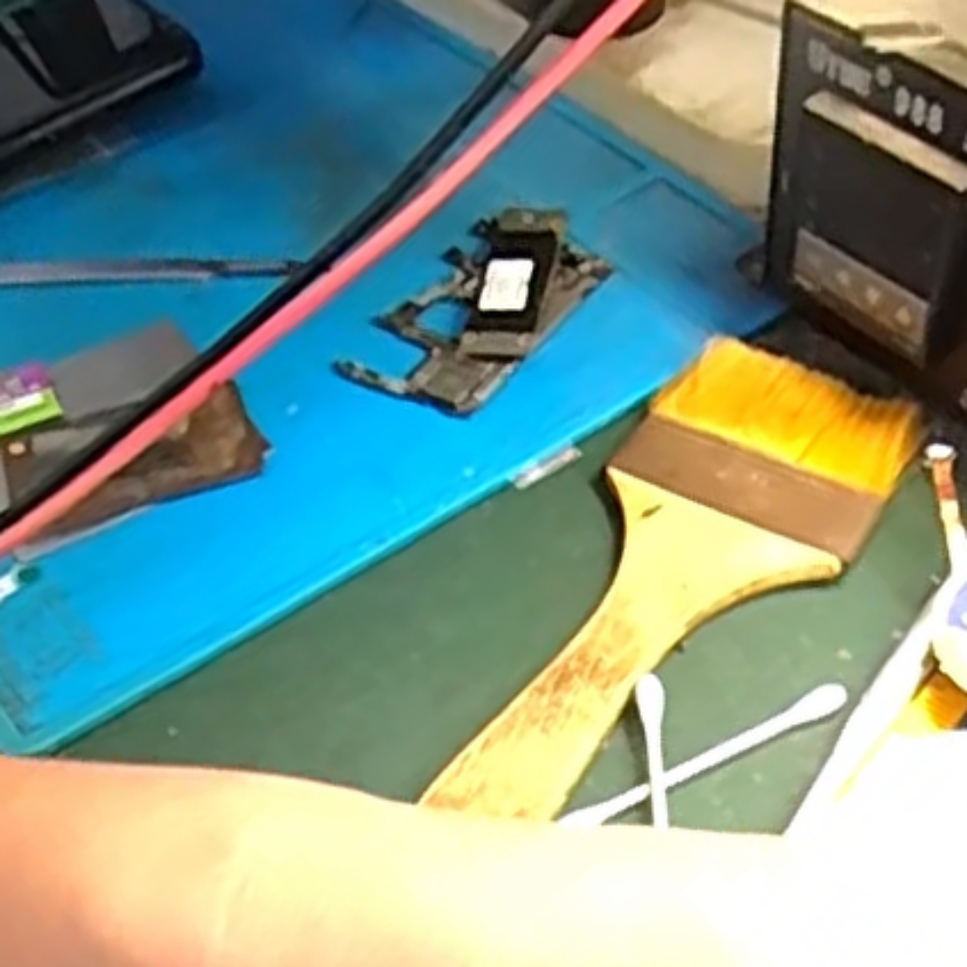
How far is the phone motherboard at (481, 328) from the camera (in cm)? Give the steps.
Edge pixels: (381, 395), (564, 213)
Actual size ≈ 7.0 cm
Size in pixels = √((564 - 381)² + (395 - 213)²) = 258 px
Focal length ≈ 1400 px
Depth = focal length × actual size / size in pixels = 1400 × 7.0 / 258 = 38.0 cm
